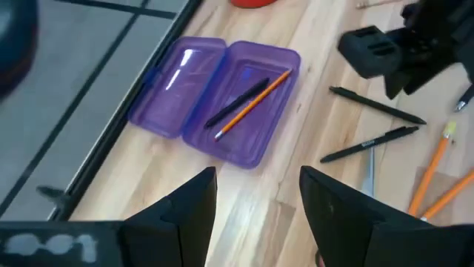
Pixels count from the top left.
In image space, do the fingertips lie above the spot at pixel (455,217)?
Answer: yes
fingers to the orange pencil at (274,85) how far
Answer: ~332 mm
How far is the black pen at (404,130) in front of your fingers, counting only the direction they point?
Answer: ~229 mm
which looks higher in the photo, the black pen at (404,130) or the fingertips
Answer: the black pen at (404,130)
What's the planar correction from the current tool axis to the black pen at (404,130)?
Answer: 228 mm right; 55 mm down
